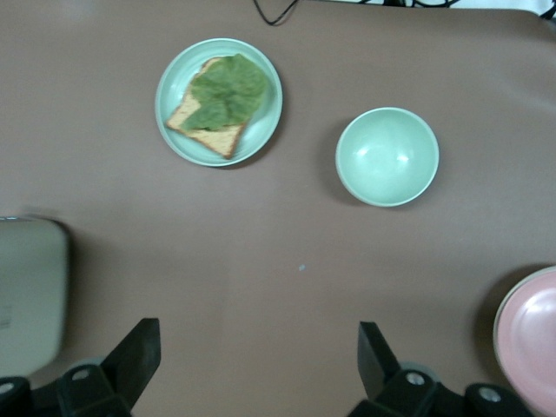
Edge to edge, the green bowl spans 13.7 cm.
Looking at the pink plate at (526, 317) and the blue plate at (188, 62), what sits nearer the lens is the pink plate.
The estimated width of the blue plate at (188, 62) is 20.0 cm.
From where the picture was taken, the green bowl is about 49.5 cm away.
